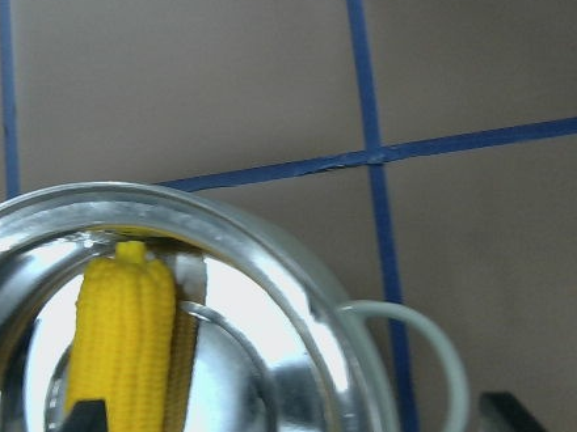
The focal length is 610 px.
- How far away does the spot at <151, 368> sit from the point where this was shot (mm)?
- about 300 millimeters
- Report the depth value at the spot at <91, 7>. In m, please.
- about 0.414 meters
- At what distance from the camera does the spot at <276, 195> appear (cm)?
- about 38.7 centimeters
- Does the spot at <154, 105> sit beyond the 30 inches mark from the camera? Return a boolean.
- false
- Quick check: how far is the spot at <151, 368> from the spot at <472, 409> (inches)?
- about 7.4 inches
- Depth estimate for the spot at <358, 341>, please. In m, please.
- about 0.245 meters
